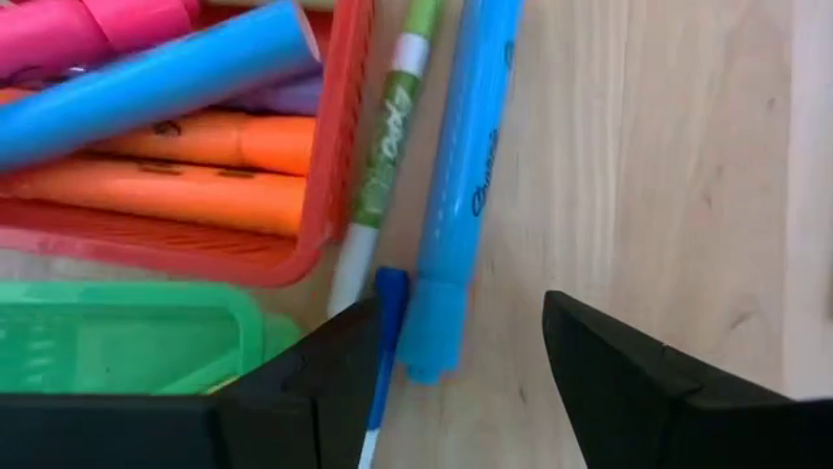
(1) On a mirror-reversed display of this view, which side of the pink marker at (61, 34) would the blue cap at (435, 317) show up on, left or right?
Solution: Left.
(2) From the camera's view, which side of the blue marker at (484, 54) should I push, left or right, to slide it toward the pink marker at (61, 34)?
Solution: Right.
(3) Which of the blue cap at (435, 317) or the pink marker at (61, 34) survives longer if the picture is cropped downward from its top?
Solution: The blue cap.
